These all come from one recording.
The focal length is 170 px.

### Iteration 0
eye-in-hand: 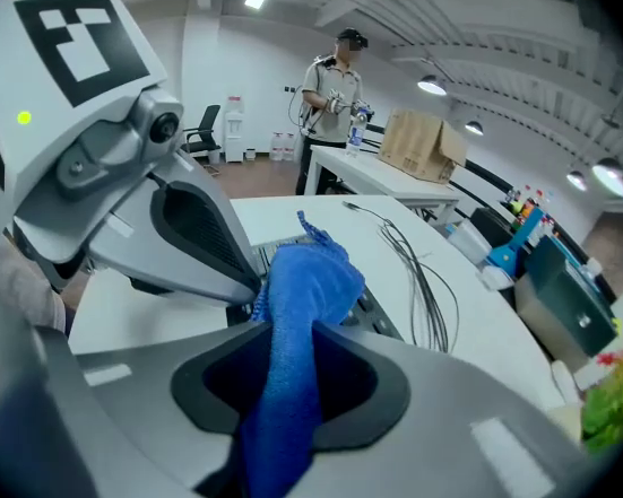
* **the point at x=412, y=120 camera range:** 0.64 metres
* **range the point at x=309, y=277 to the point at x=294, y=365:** 0.06 metres

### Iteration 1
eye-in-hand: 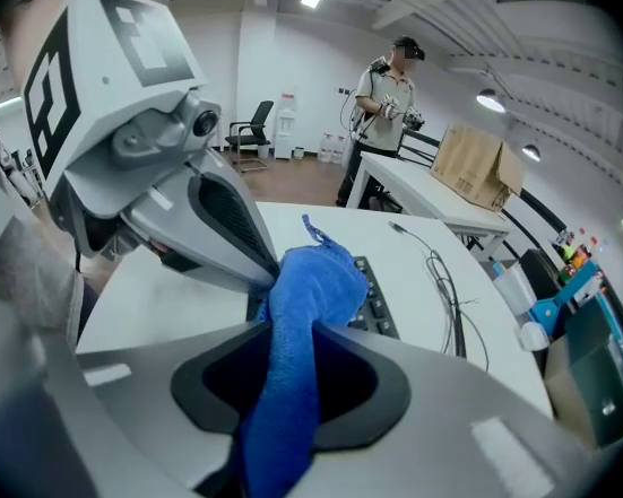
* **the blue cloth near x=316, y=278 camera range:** 0.12 metres
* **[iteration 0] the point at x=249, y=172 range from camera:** 2.35 metres
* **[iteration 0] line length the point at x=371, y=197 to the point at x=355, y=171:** 0.26 metres
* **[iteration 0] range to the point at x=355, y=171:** 0.60 metres
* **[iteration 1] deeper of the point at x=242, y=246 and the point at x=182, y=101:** the point at x=242, y=246
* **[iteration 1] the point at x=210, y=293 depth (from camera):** 0.15 metres
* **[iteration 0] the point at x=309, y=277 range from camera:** 0.12 metres
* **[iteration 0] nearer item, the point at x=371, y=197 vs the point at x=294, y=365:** the point at x=294, y=365
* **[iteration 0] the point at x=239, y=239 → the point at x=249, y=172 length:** 2.68 metres
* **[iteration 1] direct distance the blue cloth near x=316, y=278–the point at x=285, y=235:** 0.13 metres
